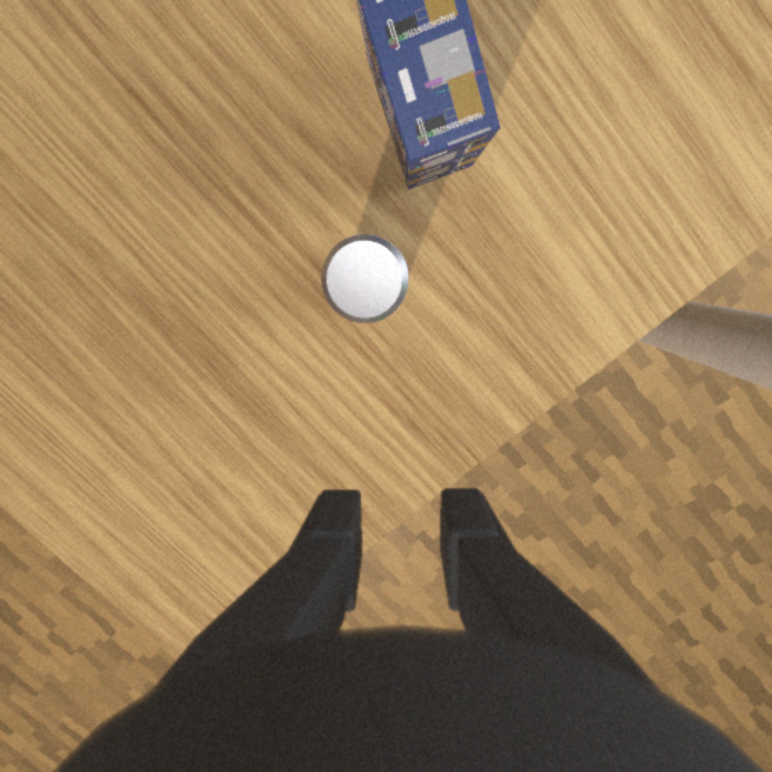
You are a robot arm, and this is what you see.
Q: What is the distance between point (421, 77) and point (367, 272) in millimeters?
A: roughly 109 millimetres
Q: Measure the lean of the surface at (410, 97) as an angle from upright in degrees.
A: roughly 90 degrees
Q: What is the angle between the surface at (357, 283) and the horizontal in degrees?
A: roughly 0 degrees
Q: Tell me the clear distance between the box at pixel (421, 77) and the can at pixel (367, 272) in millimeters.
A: roughly 45 millimetres
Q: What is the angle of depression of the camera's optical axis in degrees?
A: roughly 75 degrees
